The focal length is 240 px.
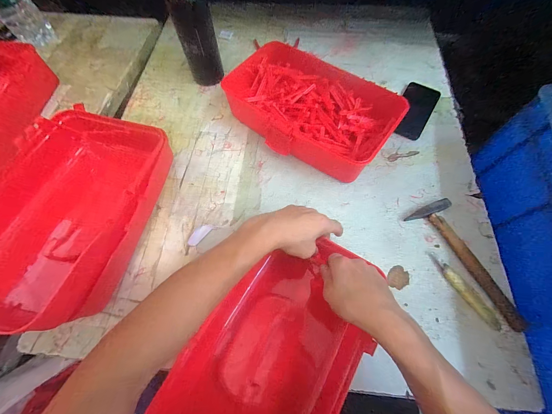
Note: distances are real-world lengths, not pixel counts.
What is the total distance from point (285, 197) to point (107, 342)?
0.350m

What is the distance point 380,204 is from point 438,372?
0.308 meters

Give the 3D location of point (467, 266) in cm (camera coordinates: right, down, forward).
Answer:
(32.7, 10.2, 41.3)

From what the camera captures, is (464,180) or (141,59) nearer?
(464,180)

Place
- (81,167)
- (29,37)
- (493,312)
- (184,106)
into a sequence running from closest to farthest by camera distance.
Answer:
1. (493,312)
2. (81,167)
3. (184,106)
4. (29,37)

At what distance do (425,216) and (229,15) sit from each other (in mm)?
788

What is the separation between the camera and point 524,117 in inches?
17.84

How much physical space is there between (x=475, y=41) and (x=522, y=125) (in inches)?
13.65

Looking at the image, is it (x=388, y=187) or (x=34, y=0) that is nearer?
(x=388, y=187)

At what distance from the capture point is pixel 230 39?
710 mm

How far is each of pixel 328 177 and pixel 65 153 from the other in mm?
511

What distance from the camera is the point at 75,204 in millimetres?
482

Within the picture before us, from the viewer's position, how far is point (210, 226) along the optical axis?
1.518ft

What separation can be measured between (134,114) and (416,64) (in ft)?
2.421

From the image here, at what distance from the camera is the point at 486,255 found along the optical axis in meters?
0.430

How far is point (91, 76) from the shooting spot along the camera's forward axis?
64.1cm

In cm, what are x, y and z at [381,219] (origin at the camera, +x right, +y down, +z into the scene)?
(20.4, 2.4, 46.5)

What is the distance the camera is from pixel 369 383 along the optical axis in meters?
0.355

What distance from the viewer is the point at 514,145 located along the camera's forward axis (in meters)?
0.464

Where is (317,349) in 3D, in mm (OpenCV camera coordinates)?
(64, 221, 373)

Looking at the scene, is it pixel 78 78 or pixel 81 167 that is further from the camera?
pixel 78 78

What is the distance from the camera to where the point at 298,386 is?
1.166 feet

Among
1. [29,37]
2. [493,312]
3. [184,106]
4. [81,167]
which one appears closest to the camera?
[493,312]
